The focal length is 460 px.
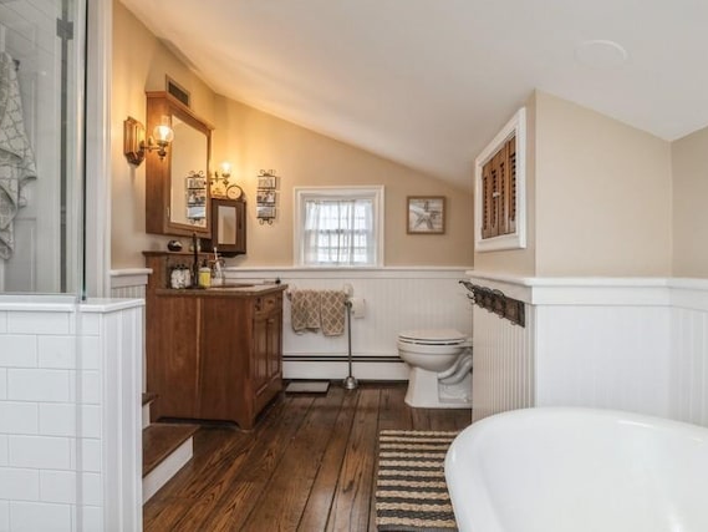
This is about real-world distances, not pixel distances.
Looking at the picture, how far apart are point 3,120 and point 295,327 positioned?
2.53 m

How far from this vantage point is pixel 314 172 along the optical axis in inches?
152

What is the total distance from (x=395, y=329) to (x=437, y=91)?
2249 mm

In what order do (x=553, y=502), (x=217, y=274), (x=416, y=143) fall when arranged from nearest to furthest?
(x=553, y=502), (x=416, y=143), (x=217, y=274)

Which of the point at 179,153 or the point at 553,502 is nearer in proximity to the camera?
the point at 553,502

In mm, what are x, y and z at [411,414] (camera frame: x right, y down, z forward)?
(381, 984, 3025)

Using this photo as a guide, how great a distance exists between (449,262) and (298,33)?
236 cm

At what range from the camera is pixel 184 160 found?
3082 mm

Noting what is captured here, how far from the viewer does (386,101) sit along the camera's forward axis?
234 centimetres

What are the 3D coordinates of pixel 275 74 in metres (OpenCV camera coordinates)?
(-0.46, -1.13, 2.68)

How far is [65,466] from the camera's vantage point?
1272 millimetres

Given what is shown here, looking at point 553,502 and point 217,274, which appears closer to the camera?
point 553,502

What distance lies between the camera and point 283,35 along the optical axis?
2047 millimetres

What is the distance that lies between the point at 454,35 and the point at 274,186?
2.56 metres

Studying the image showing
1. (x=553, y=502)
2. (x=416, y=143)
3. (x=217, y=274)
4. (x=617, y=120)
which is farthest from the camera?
(x=217, y=274)

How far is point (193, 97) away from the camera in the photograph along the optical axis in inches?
134

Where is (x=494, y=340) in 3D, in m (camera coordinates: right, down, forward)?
(0.67, 0.36, 2.18)

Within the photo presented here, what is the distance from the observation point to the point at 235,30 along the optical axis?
2245 millimetres

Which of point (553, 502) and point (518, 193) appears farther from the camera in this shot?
point (518, 193)

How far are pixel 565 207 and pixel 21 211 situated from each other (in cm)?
180

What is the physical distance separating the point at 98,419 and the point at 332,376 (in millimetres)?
2678

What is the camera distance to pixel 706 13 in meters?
1.03

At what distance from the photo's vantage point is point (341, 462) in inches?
89.7
